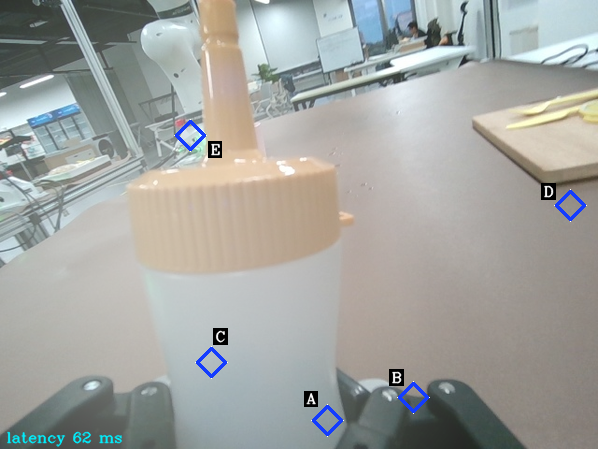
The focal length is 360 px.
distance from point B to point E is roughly 1131 millimeters
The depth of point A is 116 millimeters.
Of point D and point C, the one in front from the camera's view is point C.
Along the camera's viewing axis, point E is 1125 millimeters out.
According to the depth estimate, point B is 116 millimeters from the camera.
